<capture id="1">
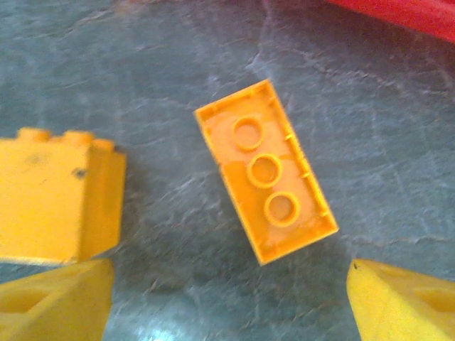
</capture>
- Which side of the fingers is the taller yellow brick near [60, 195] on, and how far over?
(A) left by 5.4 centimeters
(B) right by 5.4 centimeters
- A
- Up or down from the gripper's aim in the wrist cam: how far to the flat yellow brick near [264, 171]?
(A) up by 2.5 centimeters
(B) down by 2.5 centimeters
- A
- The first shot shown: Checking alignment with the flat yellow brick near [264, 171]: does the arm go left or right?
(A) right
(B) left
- A
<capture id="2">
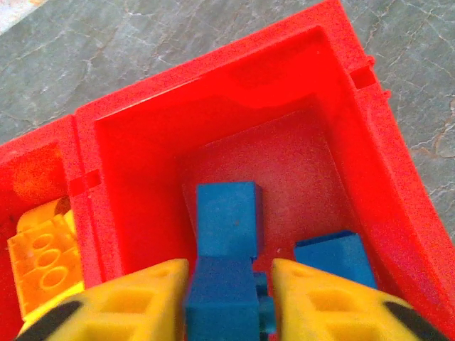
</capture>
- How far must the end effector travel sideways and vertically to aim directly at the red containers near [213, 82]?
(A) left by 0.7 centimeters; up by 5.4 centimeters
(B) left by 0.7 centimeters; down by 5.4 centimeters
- A
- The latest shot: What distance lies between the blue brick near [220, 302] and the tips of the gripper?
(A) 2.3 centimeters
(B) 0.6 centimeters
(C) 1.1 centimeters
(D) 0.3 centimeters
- A
